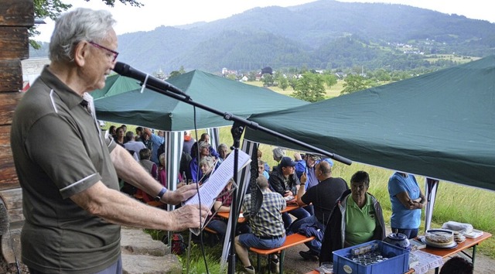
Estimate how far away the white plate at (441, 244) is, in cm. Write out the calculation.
Endpoints: (421, 241), (457, 244)
True size ≈ 39.5 cm
Apparent size = √((457 - 421)² + (244 - 241)²) = 36 px
Focal length ≈ 430 px
Distance = focal length × true size / apparent size = 430 × 39.5 / 36 = 471.8 cm
